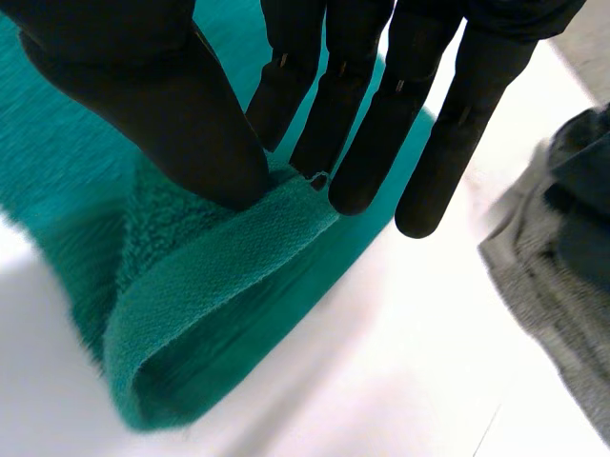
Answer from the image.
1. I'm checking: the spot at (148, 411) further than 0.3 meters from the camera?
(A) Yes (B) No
(B) No
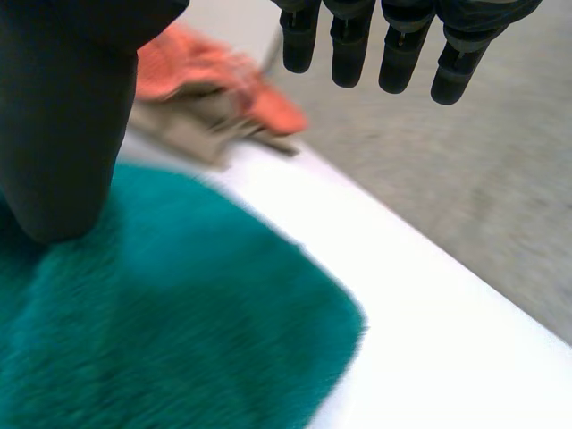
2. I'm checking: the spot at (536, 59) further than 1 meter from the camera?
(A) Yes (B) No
(B) No
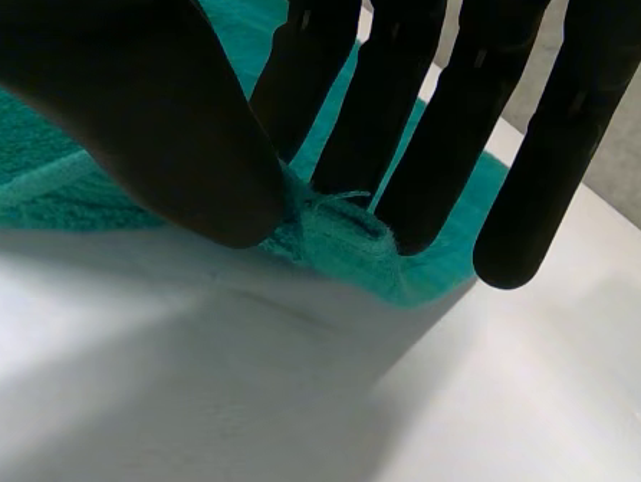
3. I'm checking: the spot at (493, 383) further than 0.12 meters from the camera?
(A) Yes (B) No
(A) Yes
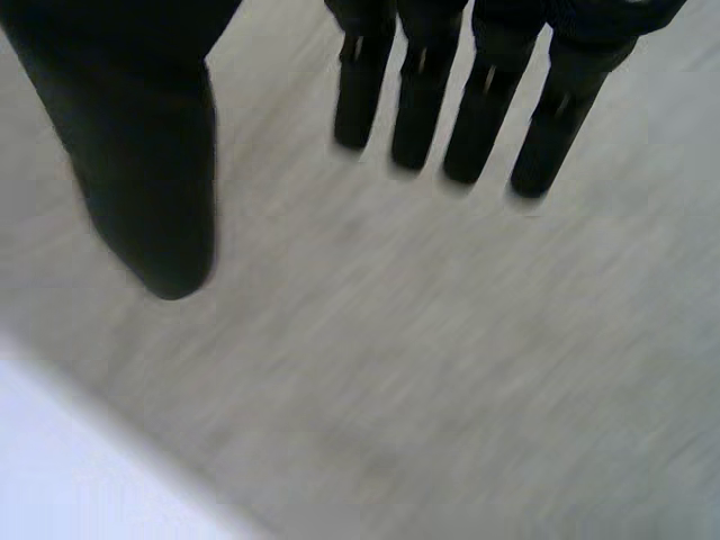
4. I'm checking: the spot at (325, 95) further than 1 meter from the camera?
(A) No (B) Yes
(A) No
